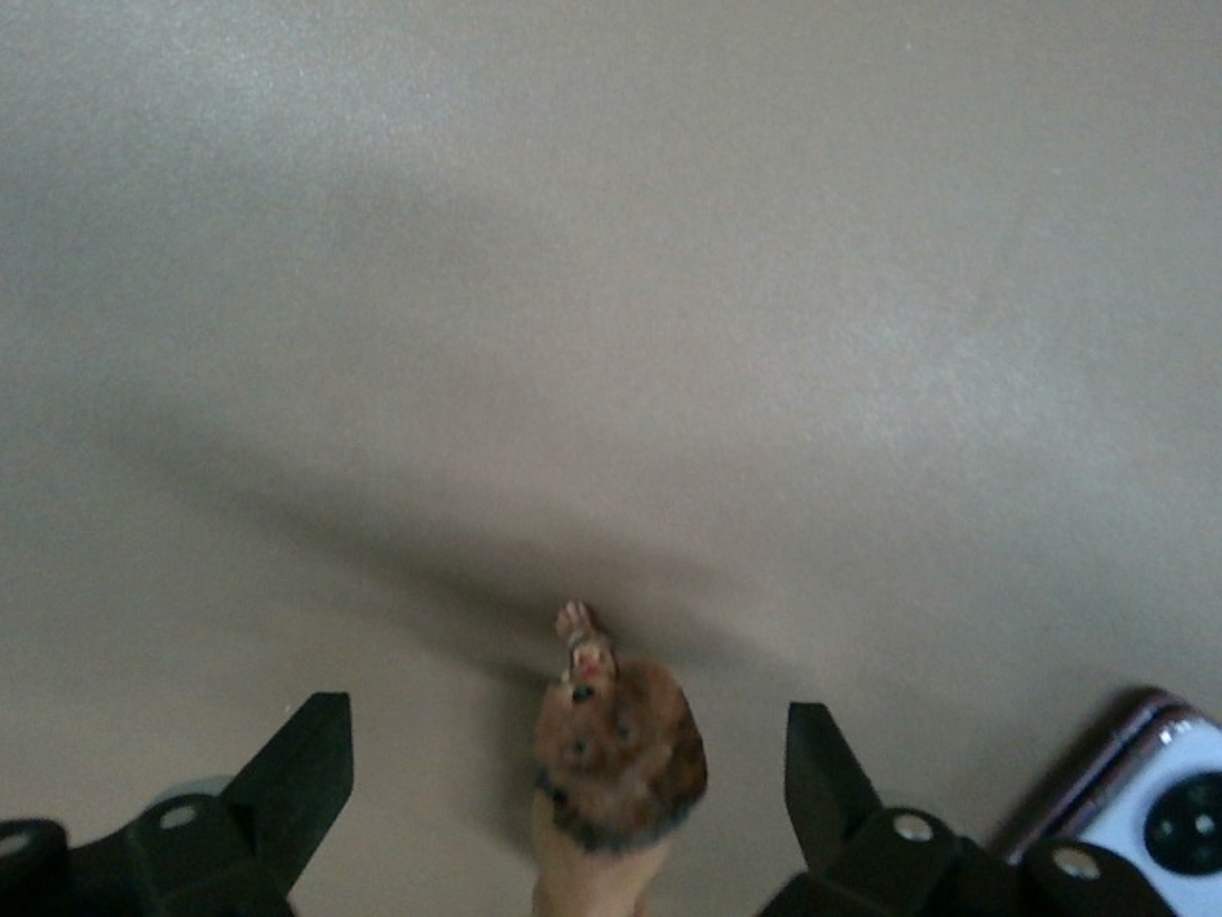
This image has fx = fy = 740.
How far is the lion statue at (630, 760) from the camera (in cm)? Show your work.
Physical size ≈ 3.1 cm
Edge pixels: (534, 758), (706, 763)
Size in the image = sqrt((706 - 534)^2 + (763 - 758)^2) = 172 px
Distance from the camera = focal length * physical size / size in the image = 740 * 3.1 / 172 = 13.3 cm
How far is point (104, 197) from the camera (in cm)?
17.0
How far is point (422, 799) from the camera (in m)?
0.202
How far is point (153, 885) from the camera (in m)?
0.088
